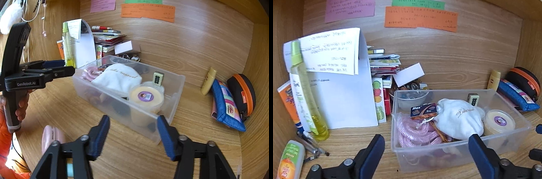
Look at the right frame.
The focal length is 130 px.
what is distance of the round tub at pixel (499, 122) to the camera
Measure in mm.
212 mm
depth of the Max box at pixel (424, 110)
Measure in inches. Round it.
9 in
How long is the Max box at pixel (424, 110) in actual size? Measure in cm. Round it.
5 cm
